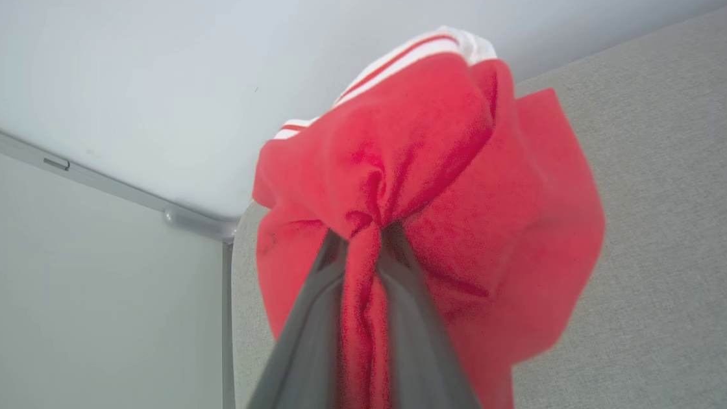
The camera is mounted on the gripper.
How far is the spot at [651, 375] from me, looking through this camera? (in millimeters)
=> Estimated at 232 millimeters.
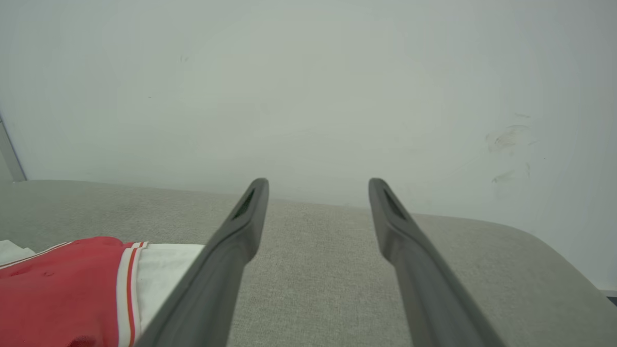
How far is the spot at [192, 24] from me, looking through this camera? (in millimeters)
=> Estimated at 551 millimeters.
